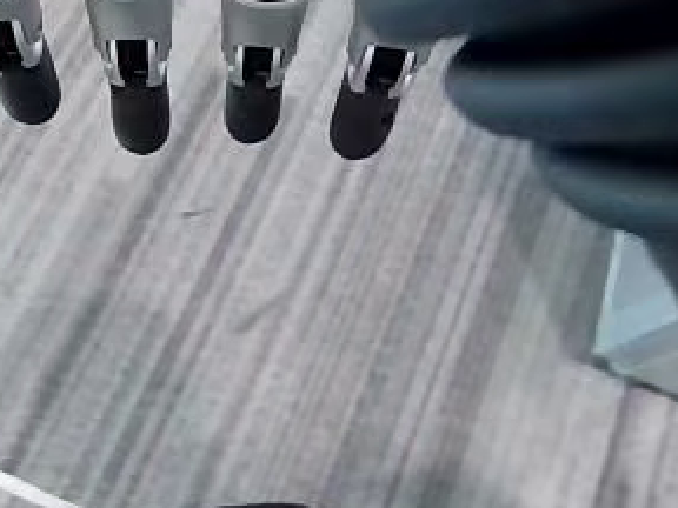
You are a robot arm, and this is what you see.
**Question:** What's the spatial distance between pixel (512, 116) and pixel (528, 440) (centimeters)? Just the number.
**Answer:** 50.8

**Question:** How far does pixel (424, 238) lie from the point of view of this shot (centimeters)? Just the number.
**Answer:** 58.9

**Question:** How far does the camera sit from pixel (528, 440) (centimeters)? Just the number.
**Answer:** 55.0

